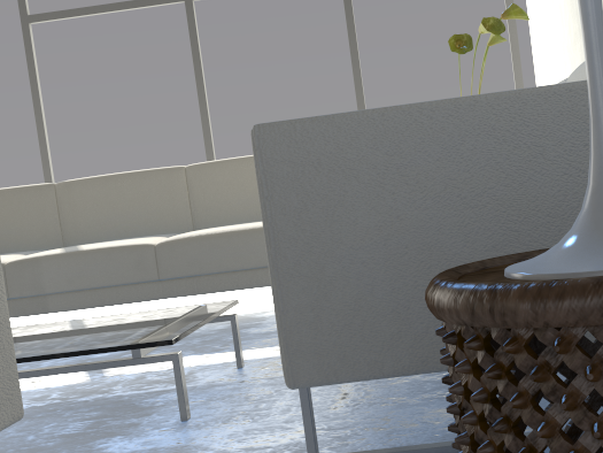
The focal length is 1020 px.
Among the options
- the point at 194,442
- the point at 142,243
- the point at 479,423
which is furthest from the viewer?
the point at 142,243

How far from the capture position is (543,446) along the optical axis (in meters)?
1.00

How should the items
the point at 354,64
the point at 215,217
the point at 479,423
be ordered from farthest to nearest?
the point at 354,64
the point at 215,217
the point at 479,423

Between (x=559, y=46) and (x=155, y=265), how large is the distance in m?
1.78

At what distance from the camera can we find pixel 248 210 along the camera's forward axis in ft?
14.2

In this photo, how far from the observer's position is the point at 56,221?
4442 mm

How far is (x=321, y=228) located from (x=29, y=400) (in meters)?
1.53

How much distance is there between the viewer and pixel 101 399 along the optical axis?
273 cm

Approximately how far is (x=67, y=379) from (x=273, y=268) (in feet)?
5.50

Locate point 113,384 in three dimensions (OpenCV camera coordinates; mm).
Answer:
(-535, 451, 2951)

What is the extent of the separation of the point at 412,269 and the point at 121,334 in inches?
42.2

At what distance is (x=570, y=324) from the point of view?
957mm

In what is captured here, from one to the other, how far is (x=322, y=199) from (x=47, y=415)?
1.27m

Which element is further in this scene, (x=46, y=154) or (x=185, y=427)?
(x=46, y=154)

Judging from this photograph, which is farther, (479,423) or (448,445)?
(448,445)

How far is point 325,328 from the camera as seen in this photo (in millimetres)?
1666

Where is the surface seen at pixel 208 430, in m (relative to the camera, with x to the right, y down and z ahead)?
(-0.20, 0.43, 2.17)

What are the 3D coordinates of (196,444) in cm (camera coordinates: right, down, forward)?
(-21, 44, 205)

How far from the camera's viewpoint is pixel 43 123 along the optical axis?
6.45 metres

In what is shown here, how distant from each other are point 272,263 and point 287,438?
18.7 inches

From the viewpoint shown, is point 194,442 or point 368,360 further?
point 194,442

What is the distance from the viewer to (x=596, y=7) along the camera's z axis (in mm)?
1122

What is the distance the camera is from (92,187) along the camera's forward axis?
4406 mm
